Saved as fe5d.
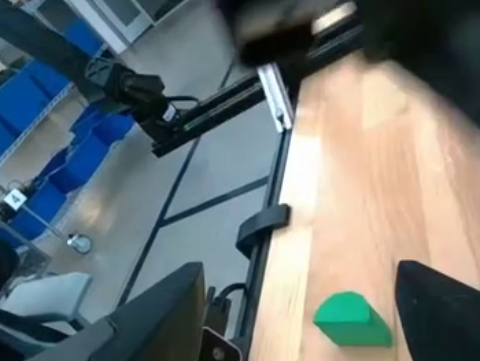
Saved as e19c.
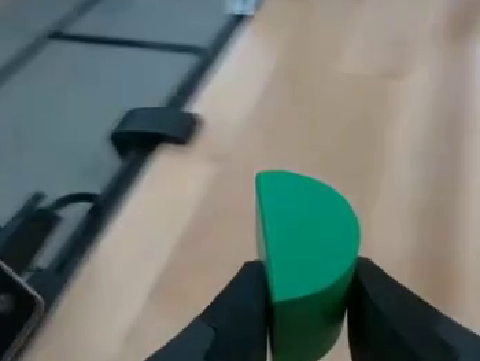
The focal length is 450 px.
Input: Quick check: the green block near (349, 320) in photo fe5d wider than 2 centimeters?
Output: yep
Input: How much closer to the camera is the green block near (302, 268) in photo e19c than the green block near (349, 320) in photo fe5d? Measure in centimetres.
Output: 16.5 centimeters
